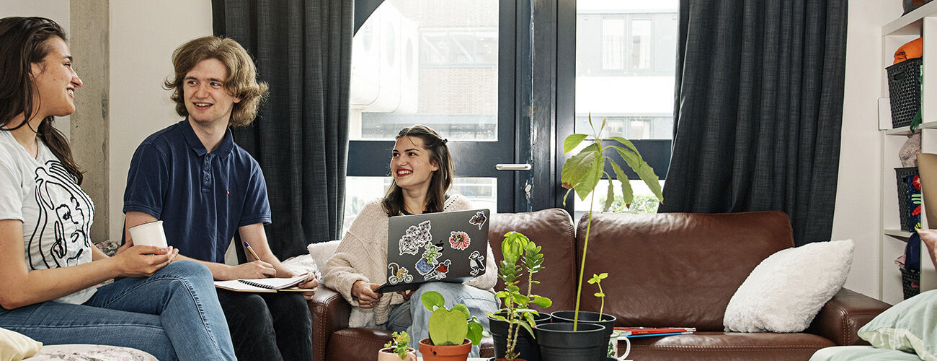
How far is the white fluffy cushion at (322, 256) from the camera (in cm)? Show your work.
Opposite edges: (307, 247), (338, 247)
Physical size ~ 12.0 cm
Size in the image = 338 - 307 = 31 px
Focal length ~ 690 px
Distance from the camera = focal length * physical size / size in the image = 690 * 12.0 / 31 = 267.1 cm
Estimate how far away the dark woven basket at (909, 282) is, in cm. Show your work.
Opposite edges: (905, 268), (909, 298)
Physical size ~ 11.5 cm
Size in the image = sqrt((909 - 905)**2 + (298 - 268)**2) = 30 px
Distance from the camera = focal length * physical size / size in the image = 690 * 11.5 / 30 = 264.5 cm
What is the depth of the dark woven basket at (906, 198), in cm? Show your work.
Opposite edges: (906, 167), (912, 232)
Physical size ~ 25.5 cm
Size in the image = sqrt((912 - 906)**2 + (232 - 167)**2) = 65 px
Distance from the camera = focal length * physical size / size in the image = 690 * 25.5 / 65 = 270.7 cm
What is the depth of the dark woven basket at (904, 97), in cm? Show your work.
Opposite edges: (903, 61), (910, 125)
Physical size ~ 24.9 cm
Size in the image = sqrt((910 - 903)**2 + (125 - 61)**2) = 64 px
Distance from the camera = focal length * physical size / size in the image = 690 * 24.9 / 64 = 268.5 cm
